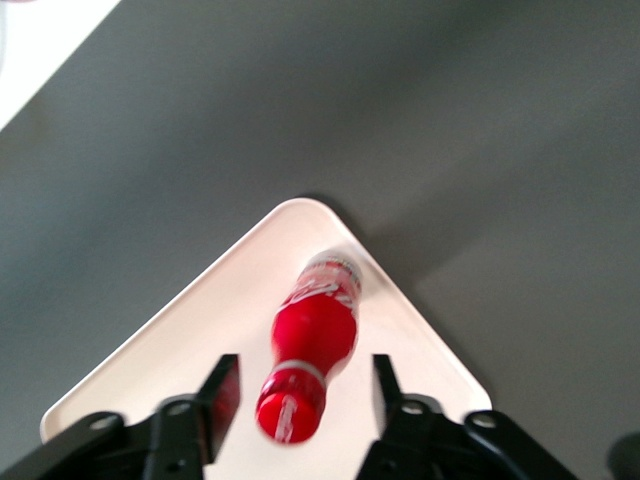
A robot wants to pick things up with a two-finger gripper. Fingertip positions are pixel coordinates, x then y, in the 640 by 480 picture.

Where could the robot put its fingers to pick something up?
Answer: [[238, 363], [361, 386]]

